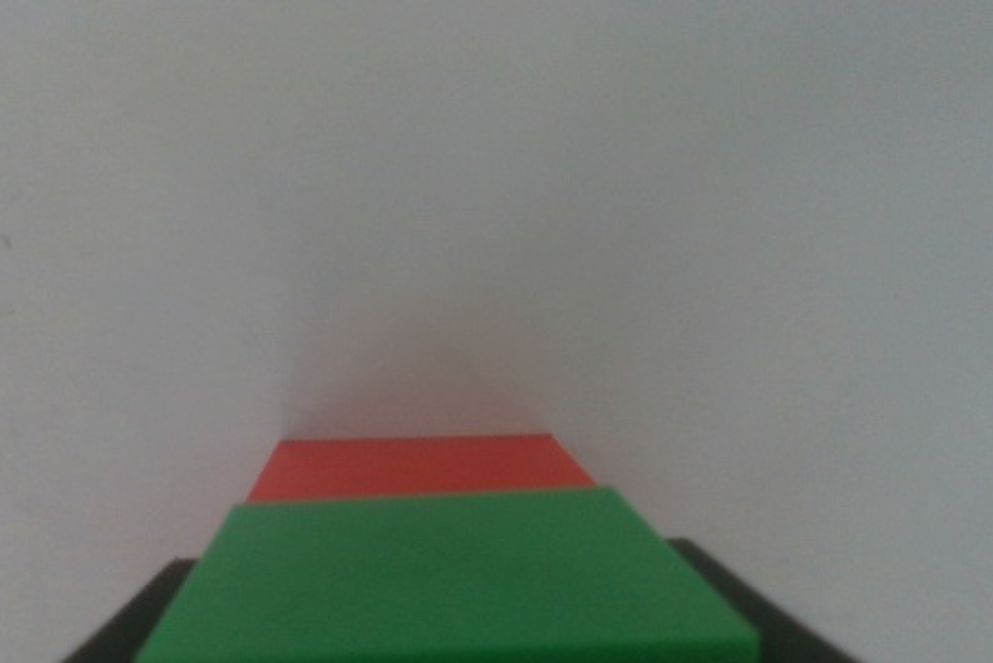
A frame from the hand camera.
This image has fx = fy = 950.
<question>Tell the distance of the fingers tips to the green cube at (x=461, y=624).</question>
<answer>Approximately 3.0 centimetres</answer>
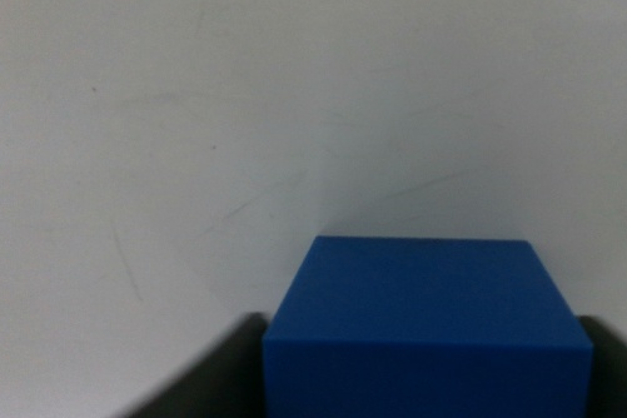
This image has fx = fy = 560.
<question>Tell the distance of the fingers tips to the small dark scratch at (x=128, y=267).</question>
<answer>Approximately 7.6 centimetres</answer>
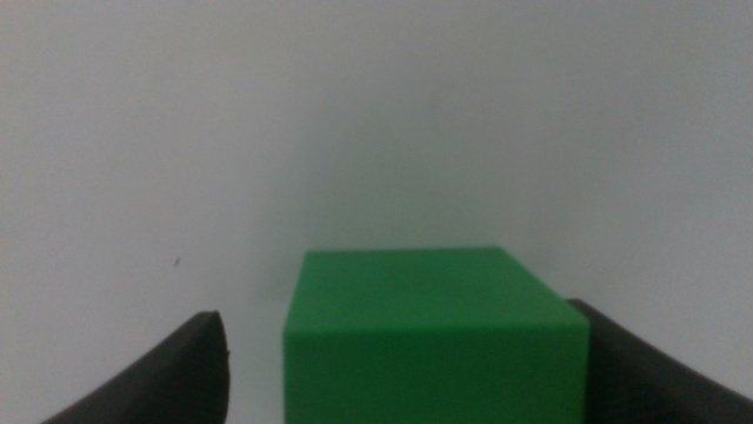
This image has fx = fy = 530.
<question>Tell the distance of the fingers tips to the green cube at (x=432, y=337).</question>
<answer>Approximately 2.1 centimetres</answer>
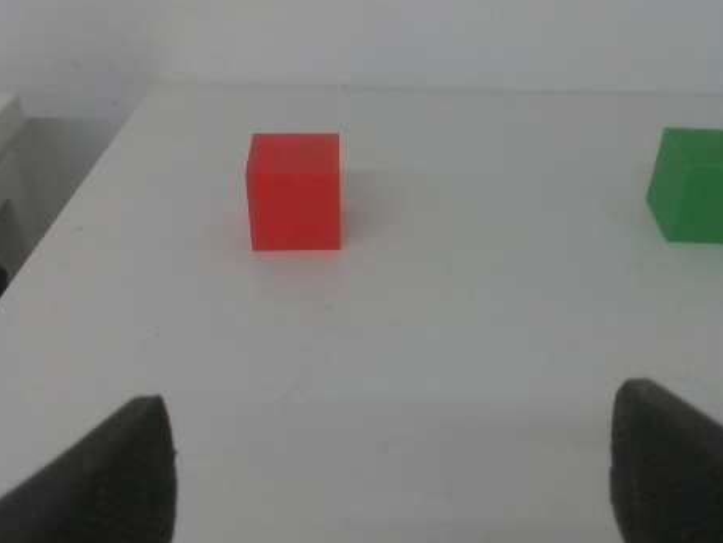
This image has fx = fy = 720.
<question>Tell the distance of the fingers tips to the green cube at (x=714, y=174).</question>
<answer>Approximately 33.8 centimetres</answer>
